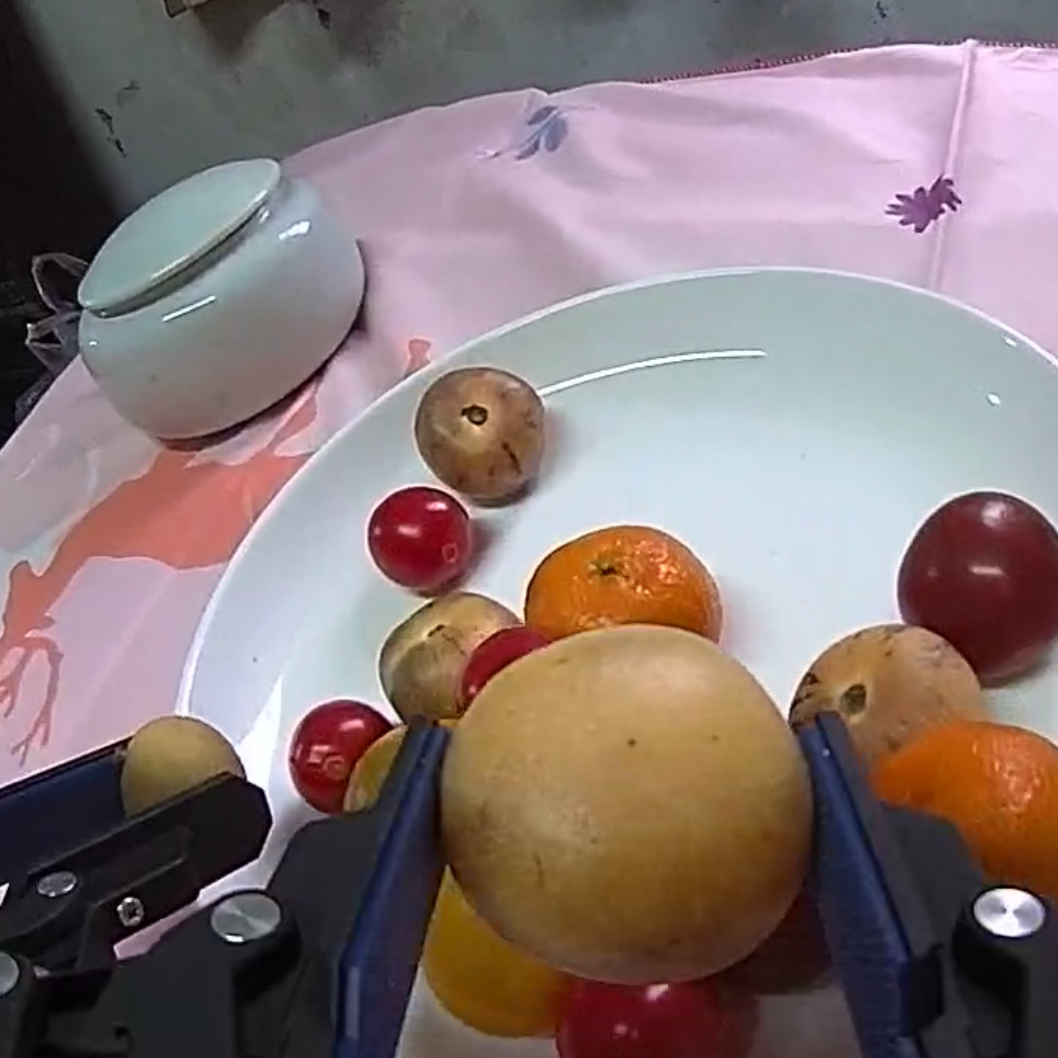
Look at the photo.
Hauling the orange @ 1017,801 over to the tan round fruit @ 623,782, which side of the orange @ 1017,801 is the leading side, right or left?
Left
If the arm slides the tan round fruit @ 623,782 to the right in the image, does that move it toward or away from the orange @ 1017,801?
Toward
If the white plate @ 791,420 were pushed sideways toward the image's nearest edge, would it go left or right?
Right
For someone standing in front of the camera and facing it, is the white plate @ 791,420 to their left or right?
Left
